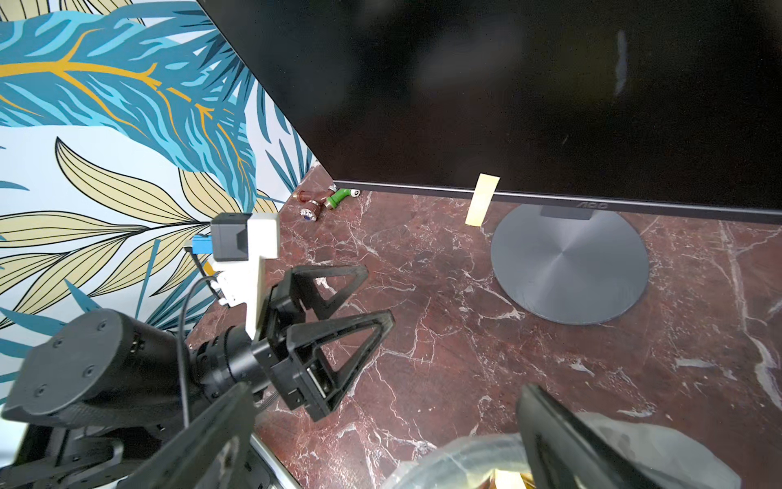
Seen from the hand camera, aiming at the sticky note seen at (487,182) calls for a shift up.
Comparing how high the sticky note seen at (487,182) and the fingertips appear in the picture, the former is higher.
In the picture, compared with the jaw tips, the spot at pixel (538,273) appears higher.
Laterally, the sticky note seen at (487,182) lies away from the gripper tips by 10.4 centimetres to the right.
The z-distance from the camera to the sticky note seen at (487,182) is 28.5 centimetres.
